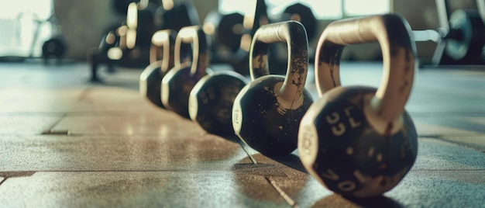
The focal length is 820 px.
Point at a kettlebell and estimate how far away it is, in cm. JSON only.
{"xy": [362, 115], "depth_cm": 126.2}
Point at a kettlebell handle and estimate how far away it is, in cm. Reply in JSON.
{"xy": [390, 55], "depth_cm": 121.2}
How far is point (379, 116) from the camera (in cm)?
125.2
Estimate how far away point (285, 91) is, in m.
1.593
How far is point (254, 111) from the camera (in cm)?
162.3
